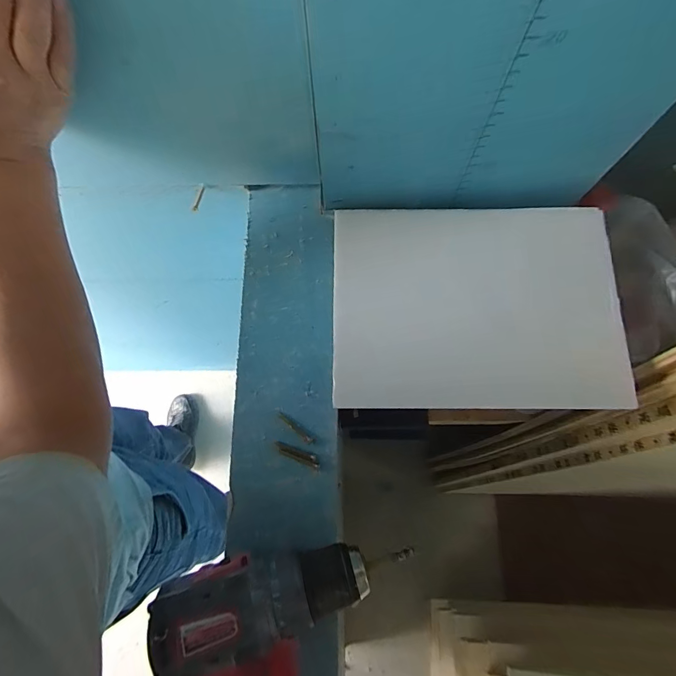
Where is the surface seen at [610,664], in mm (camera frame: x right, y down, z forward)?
(627, 750, 847)

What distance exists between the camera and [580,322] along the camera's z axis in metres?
0.331

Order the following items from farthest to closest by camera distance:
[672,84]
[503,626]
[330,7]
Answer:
1. [503,626]
2. [672,84]
3. [330,7]

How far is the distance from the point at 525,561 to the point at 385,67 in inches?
61.02

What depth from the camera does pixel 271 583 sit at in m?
0.242

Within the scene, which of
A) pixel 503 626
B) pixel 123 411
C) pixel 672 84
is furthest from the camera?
pixel 503 626

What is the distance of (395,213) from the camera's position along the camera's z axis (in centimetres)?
36.5

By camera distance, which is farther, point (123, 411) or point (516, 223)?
point (123, 411)

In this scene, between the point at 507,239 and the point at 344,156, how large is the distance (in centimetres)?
17.4

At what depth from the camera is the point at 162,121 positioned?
304 mm

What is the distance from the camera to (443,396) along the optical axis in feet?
1.054

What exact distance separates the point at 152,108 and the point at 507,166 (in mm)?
296

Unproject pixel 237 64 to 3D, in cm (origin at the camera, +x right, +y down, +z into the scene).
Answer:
(-7.2, -19.7, 26.5)

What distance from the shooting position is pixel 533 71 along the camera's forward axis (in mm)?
236

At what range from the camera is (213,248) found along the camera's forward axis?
512mm

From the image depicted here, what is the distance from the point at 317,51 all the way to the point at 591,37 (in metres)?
0.161

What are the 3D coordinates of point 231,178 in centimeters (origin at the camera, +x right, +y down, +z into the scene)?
(-10.6, -15.9, 36.8)

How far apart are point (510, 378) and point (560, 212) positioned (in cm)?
16.5

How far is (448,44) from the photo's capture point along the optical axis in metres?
0.221

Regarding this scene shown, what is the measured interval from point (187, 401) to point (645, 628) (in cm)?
158.2

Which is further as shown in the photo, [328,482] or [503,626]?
[503,626]

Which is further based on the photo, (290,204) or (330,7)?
(290,204)

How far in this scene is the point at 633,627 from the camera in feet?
3.451
